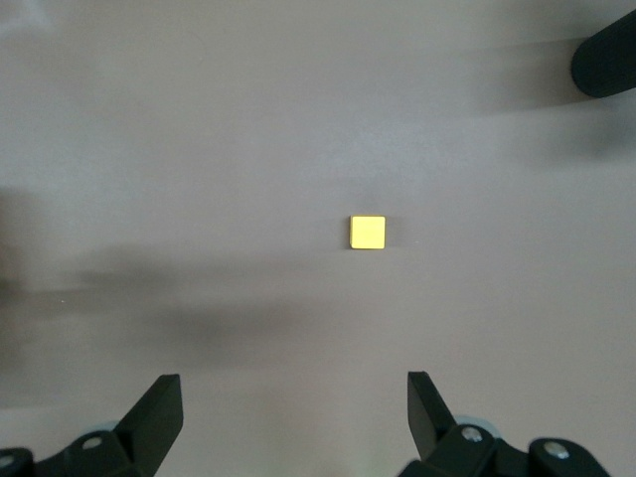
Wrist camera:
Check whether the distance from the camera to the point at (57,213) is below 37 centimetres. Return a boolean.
false
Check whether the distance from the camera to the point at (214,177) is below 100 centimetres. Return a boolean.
true
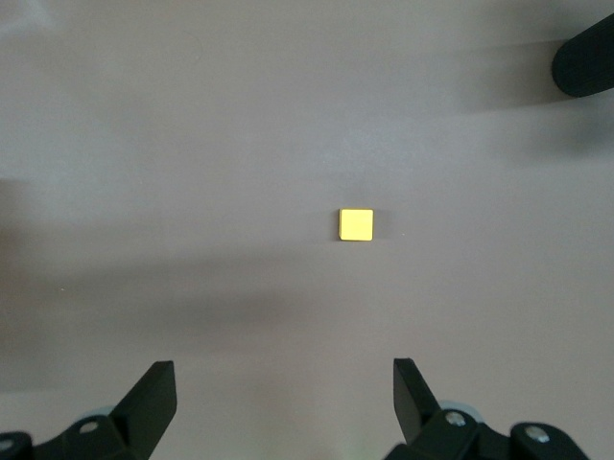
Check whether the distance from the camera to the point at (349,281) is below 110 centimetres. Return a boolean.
true
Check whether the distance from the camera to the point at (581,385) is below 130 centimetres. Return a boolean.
true
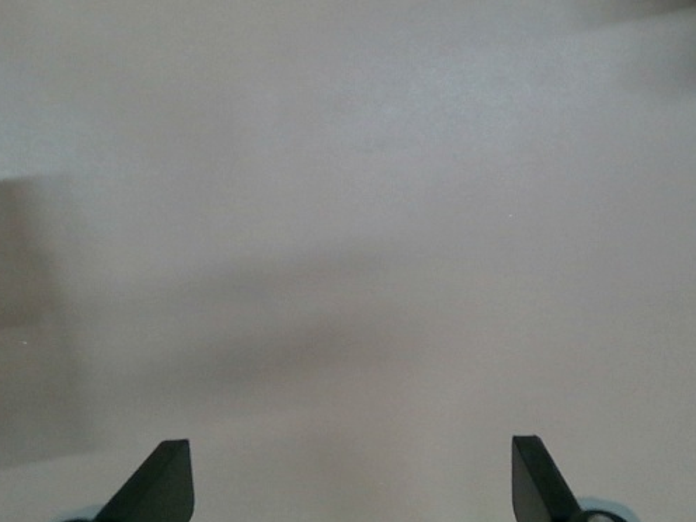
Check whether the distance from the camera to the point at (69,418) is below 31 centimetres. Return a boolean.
false
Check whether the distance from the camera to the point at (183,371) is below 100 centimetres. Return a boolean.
true
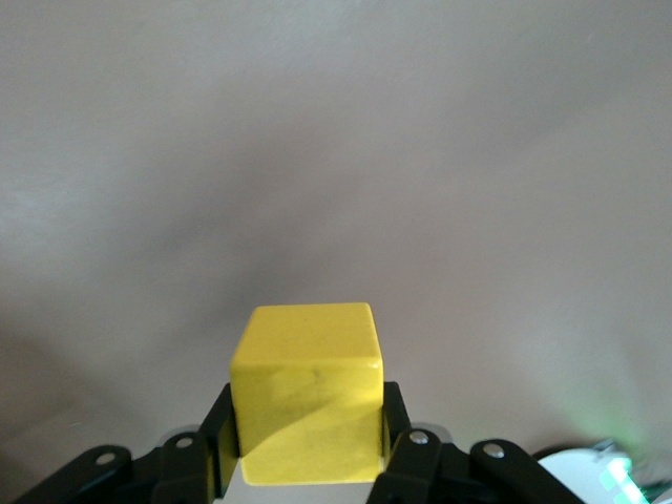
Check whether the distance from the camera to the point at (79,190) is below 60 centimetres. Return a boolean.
true
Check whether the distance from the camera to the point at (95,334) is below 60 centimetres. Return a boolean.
true
